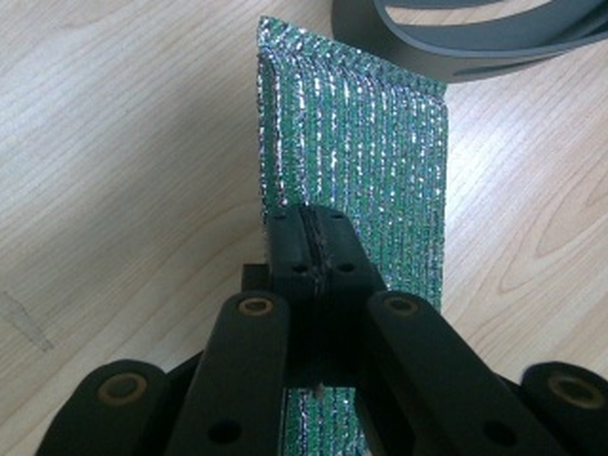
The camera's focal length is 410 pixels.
1. quick check: the surface at (x=177, y=331) or the surface at (x=542, y=202) closer to cam?
[A] the surface at (x=542, y=202)
[B] the surface at (x=177, y=331)
B
2. Give me the depth of the surface at (x=143, y=118).
[A] 0.082 metres
[B] 0.355 metres
[C] 0.170 metres
C
3. the surface at (x=240, y=101) further from lens than the surface at (x=335, y=342)
[A] Yes
[B] No
A
4. The surface at (x=508, y=234) is less than 0.12 metres from camera, true?
[A] Yes
[B] No
B
5. Between the surface at (x=143, y=118) and the surface at (x=335, y=342), what's the distance?
[A] 0.094 metres
[B] 0.192 metres
[C] 0.134 metres
[D] 0.274 metres
C
